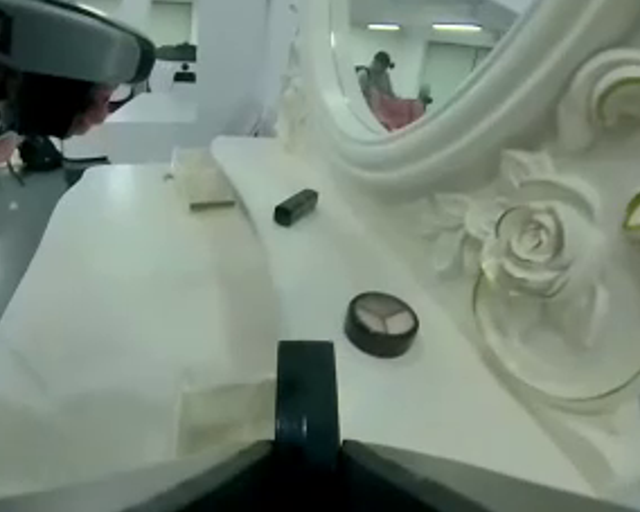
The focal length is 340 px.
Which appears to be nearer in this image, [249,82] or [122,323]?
[122,323]

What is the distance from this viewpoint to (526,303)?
182 millimetres

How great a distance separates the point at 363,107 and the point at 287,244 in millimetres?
224

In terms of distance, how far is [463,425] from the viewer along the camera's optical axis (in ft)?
0.575

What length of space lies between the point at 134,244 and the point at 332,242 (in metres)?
0.281

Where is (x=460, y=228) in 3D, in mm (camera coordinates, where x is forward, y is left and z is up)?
(242, -104, 21)

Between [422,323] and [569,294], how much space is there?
11.1 centimetres

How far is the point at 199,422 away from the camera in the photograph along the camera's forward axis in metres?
0.205

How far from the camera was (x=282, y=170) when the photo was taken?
50.7 centimetres

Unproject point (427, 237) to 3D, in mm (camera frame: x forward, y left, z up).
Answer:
(280, -90, 16)

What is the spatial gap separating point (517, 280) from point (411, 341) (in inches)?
3.06

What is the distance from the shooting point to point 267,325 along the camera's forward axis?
0.336 meters

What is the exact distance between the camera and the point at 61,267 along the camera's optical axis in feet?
1.182

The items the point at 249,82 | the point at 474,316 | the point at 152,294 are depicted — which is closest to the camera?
the point at 474,316

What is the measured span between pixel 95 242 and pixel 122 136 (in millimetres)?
1008

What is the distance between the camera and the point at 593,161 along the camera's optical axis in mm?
147

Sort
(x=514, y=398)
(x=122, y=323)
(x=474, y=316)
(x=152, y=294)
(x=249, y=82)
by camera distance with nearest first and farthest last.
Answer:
(x=514, y=398), (x=474, y=316), (x=122, y=323), (x=152, y=294), (x=249, y=82)

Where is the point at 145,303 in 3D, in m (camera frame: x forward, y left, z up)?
(0.334, 0.185, -0.049)

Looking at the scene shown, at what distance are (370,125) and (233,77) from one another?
983 millimetres

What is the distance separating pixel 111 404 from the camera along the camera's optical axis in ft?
0.741

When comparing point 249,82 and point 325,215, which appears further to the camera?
point 249,82

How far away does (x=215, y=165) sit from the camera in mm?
546

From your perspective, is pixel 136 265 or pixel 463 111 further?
pixel 136 265
